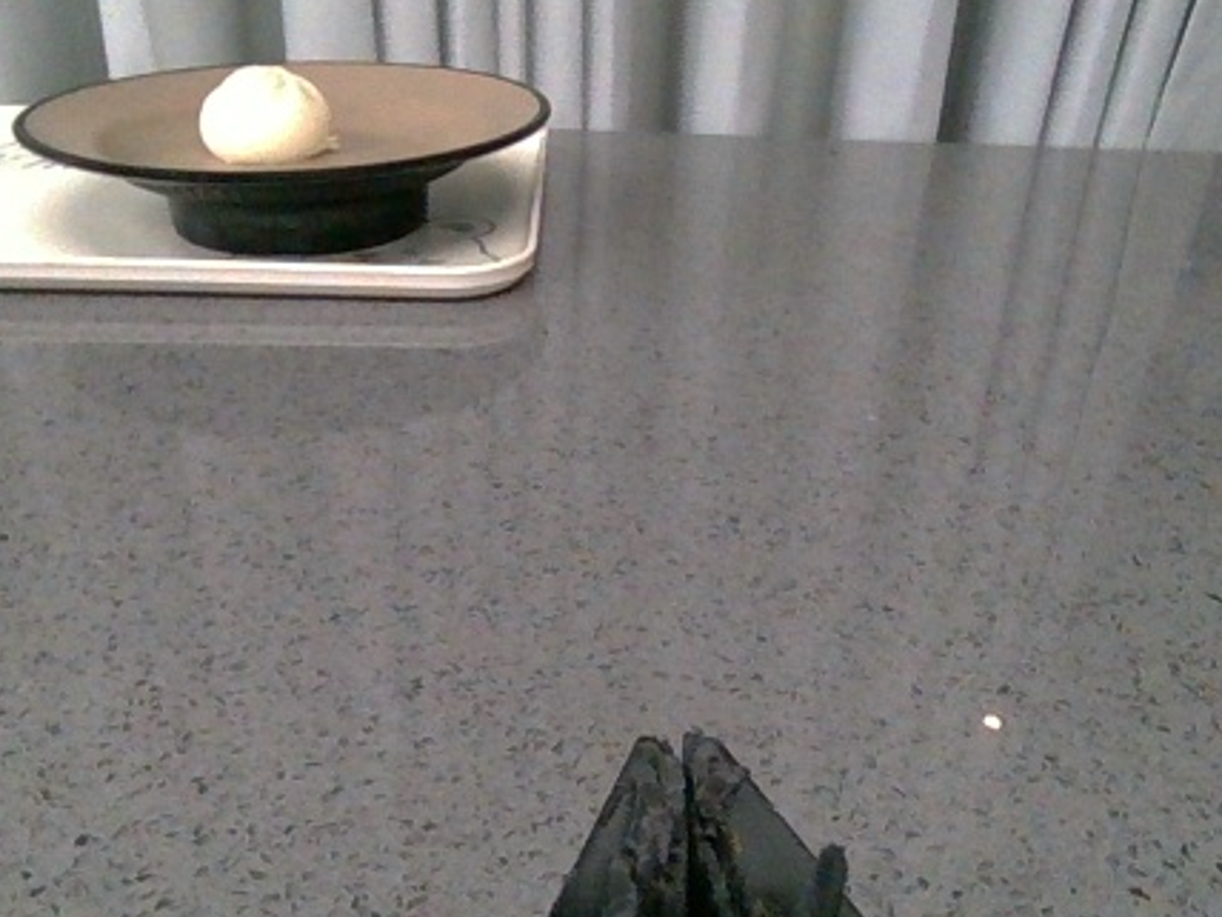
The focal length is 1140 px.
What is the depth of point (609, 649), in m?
0.253
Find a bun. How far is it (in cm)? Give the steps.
Position in the image: (264, 112)
Edges: (201, 115), (329, 115)
Size in the image = 329 − 201 = 128 px
Real size ≈ 5.4 cm
Distance = focal length × real size / size in the image = 1140 × 5.4 / 128 = 48.1 cm
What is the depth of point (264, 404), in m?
0.360
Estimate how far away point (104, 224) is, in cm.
50.6
